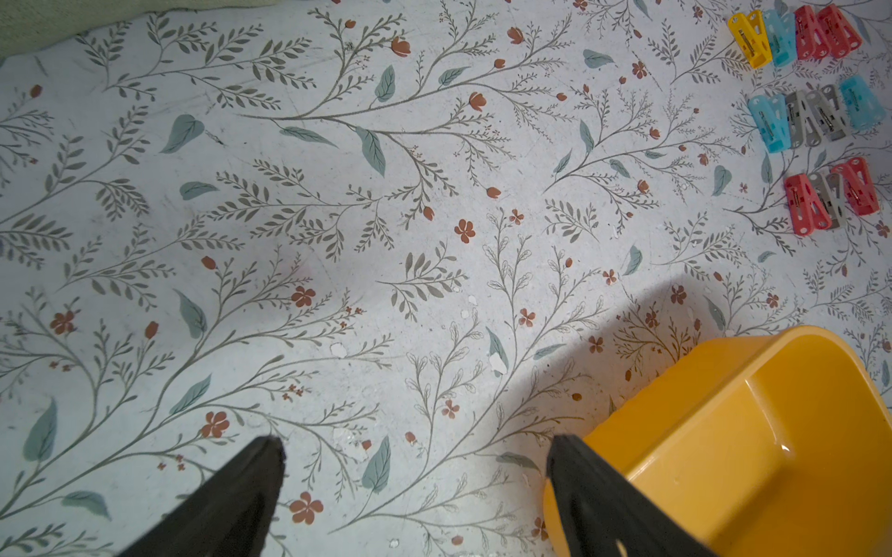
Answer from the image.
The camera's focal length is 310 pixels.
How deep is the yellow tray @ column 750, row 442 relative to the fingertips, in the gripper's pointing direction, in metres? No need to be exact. Approximately 0.12 metres
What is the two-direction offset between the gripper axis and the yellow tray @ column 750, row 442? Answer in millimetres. Right: 280 millimetres, then down: 156 millimetres
